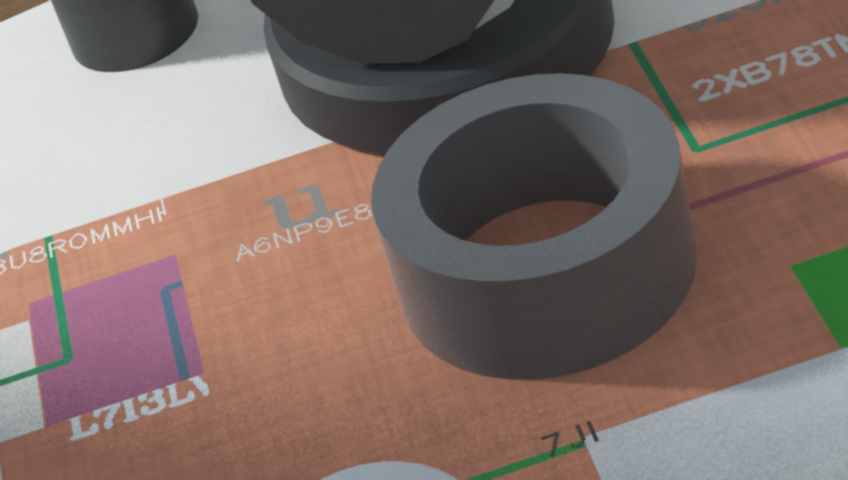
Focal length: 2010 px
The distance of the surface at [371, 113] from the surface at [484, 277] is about 5.5 inches.
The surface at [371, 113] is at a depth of 31.1 inches.
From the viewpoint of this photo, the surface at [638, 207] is 26.8 inches away.
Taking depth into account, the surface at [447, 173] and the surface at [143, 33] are 8.2 inches apart.
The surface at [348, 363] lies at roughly 28.5 inches from the camera.
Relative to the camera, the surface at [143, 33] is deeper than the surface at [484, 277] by 8.4 inches.
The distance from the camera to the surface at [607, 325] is 27.0 inches.
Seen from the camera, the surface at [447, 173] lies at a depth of 29.1 inches.
